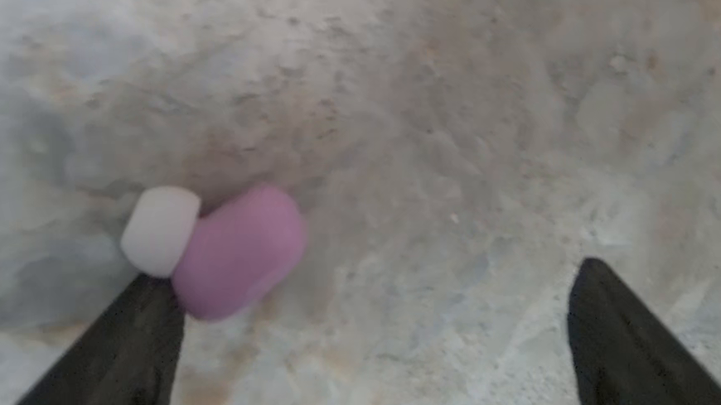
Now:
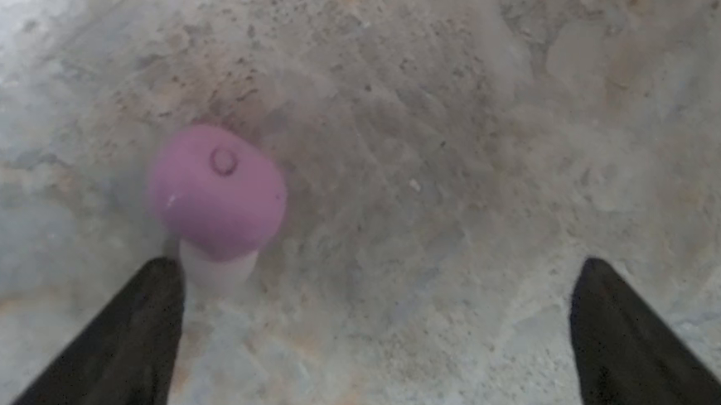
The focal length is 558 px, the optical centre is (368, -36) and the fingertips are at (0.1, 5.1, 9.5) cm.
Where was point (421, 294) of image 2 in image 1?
[445, 317]
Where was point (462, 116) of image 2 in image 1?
[503, 159]
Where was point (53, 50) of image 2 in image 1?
[157, 85]
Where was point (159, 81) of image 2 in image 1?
[249, 118]
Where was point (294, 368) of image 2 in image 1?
[325, 387]
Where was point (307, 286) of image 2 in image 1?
[349, 310]
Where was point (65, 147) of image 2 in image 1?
[152, 177]
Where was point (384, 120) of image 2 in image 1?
[439, 160]
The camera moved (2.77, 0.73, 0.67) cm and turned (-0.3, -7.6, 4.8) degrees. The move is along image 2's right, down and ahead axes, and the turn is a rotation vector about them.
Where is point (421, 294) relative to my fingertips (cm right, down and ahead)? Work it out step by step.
Match in image 1: (445, 317)
Lens distortion: small
Without the rotation = (445, 317) rotated by (0.3, 7.6, -4.8) degrees = (552, 313)
Parallax in x = 552 - 421 = 131 px
Pixels from centre = 552 - 368 = 184 px
Depth = (focal length * move right - pixels from centre * move ahead) / parallax = (558 * 2.77 - 184 * 0.67) / 131 = (1545.66 - 123.28) / 131 = 1422.38 / 131 = 10.9 cm
Right of the camera: about 1.0 cm
Down from the camera: about 6.0 cm
Offset = (right, down, depth) - fingertips = (1.0, 6.0, 10.9) - (0.1, 5.1, 9.5) = (0.9, 0.9, 1.4) cm
Would the fingertips close on that exact spot? maybe
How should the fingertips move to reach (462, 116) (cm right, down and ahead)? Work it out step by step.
Match in image 1: (503, 159)
Lens distortion: small
Without the rotation = (503, 159) rotated by (0.3, 7.6, -4.8) degrees = (601, 149)
Parallax in x = 601 - 462 = 139 px
Pixels from centre = 601 - 368 = 233 px
Depth = (focal length * move right - pixels from centre * move ahead) / parallax = (558 * 2.77 - 233 * 0.67) / 139 = (1545.66 - 156.11) / 139 = 1389.55 / 139 = 10.0 cm
Right of the camera: about 1.7 cm
Down from the camera: about 2.5 cm
Offset = (right, down, depth) - fingertips = (1.7, 2.5, 10.0) - (0.1, 5.1, 9.5) = (1.6, -2.6, 0.5) cm
Would the fingertips close on that exact spot? no
